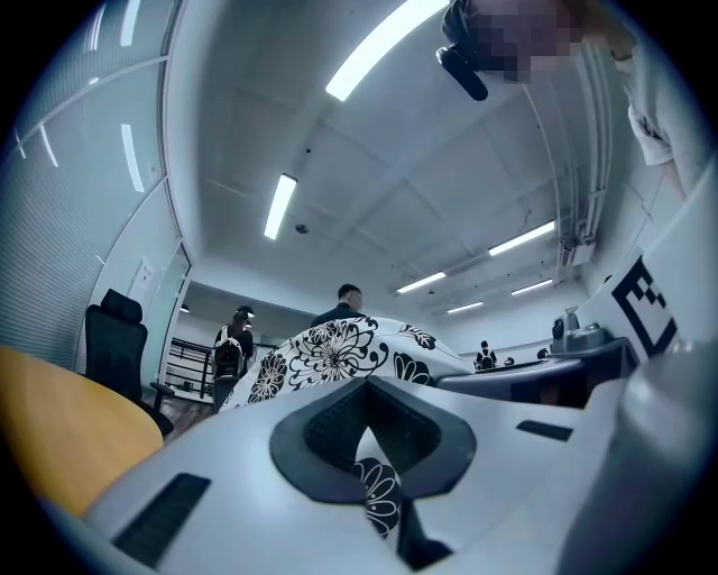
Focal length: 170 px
> Give the depth of the surface at (477,160) relative to the camera.
~1.85m
> From where this photo was taken, how far away is the surface at (381,194)?
~2.64m
> The surface at (389,242) is how far from the surface at (477,160)?
~2.25m
> Which is closer to where the photo was taken from, the surface at (434,307) or the surface at (443,204)?
the surface at (443,204)
> depth of the surface at (364,268)
~4.53m
> Tell me the distance between the surface at (443,204) and the surface at (364,268).
~2.52m
